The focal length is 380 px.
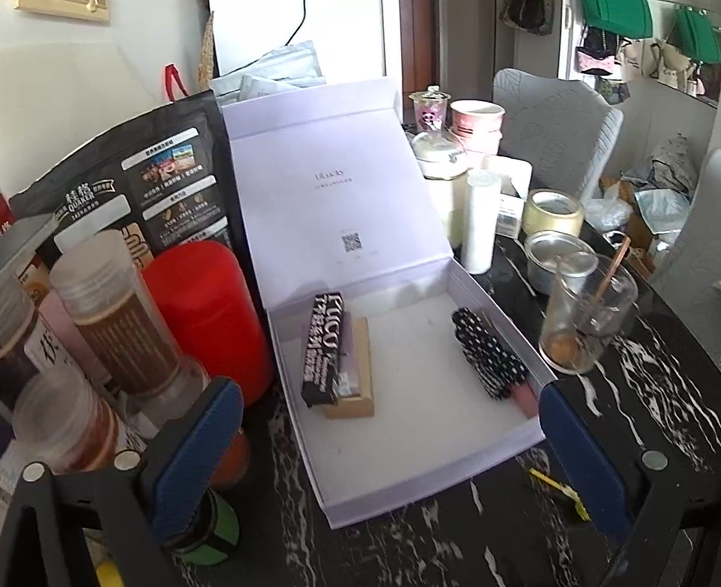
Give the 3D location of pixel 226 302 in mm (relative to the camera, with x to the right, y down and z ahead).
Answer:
(-111, 8, 298)

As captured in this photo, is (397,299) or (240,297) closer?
(240,297)

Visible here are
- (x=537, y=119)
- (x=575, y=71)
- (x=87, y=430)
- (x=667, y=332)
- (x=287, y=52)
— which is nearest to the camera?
(x=87, y=430)

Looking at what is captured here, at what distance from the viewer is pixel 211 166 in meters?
0.36

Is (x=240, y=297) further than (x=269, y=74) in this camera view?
No

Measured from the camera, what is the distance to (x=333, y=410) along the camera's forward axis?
337mm

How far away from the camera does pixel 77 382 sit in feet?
0.51

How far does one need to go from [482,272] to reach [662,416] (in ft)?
1.00

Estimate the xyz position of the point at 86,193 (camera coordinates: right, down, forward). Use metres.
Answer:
(-0.261, -0.089, 0.279)

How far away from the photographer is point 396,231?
0.43m

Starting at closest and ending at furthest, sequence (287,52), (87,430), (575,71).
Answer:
(87,430)
(287,52)
(575,71)

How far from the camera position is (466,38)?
267.3cm

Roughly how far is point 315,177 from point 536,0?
2.11m

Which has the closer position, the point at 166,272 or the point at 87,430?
the point at 87,430

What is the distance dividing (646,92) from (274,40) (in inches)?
84.70

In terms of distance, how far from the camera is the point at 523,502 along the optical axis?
267 mm

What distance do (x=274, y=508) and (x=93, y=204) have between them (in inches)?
12.65

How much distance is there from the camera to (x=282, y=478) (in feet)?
1.01

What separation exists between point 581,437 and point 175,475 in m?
0.10

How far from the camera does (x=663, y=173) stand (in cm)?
143.8

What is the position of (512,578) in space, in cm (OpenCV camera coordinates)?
(11.3, 22.8, 21.7)

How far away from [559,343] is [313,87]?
1.311 ft

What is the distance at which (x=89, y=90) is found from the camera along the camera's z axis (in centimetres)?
36.8
